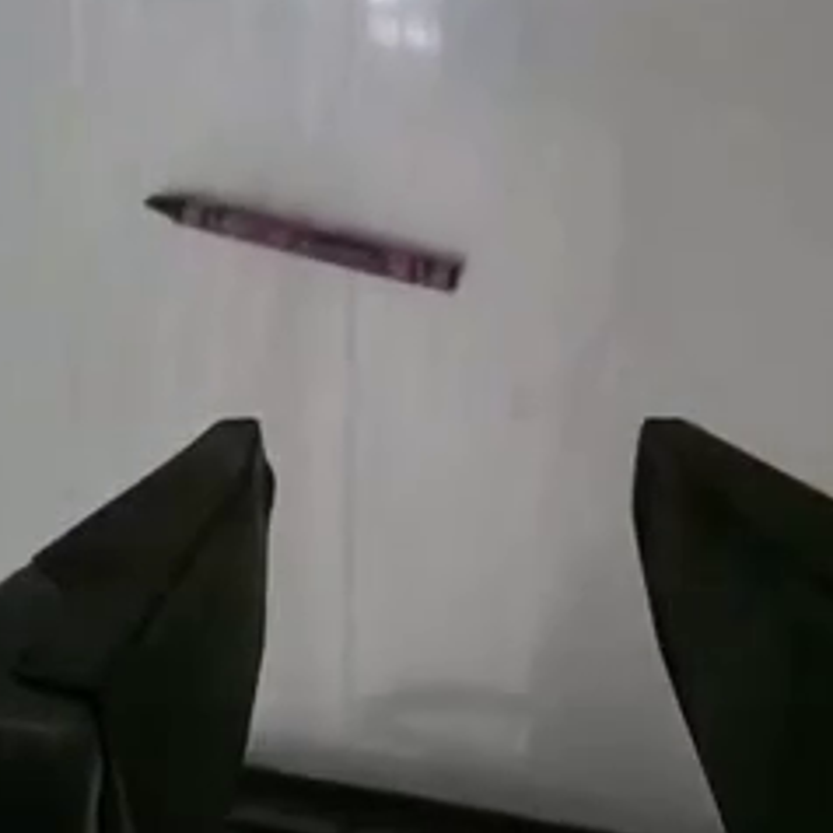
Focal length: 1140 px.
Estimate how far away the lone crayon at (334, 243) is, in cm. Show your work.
Actual size ≈ 8.9 cm
Edges: (149, 197), (458, 275)
Size in pixels = √((458 - 149)² + (275 - 197)²) = 319 px
Depth = focal length × actual size / size in pixels = 1140 × 8.9 / 319 = 31.8 cm
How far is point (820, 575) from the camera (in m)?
0.072
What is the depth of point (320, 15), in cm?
29.8
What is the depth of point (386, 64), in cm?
29.7
